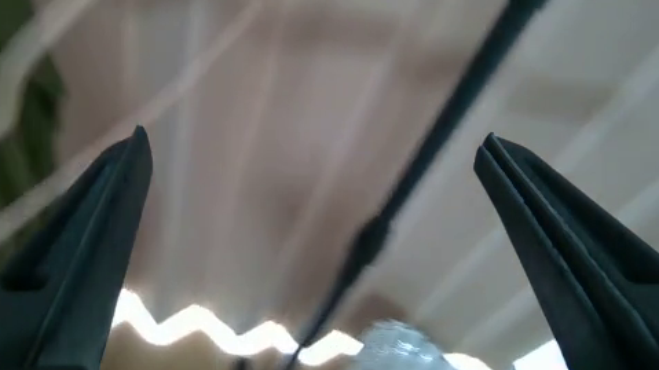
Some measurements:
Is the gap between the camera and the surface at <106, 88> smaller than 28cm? no
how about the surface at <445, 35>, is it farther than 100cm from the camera no
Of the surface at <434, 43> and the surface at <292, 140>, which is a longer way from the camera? the surface at <292, 140>
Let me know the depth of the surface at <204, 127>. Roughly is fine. about 69cm
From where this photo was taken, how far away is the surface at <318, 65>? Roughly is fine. about 62cm
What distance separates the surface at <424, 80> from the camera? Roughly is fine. about 67cm
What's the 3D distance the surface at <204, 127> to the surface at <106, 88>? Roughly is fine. about 15cm
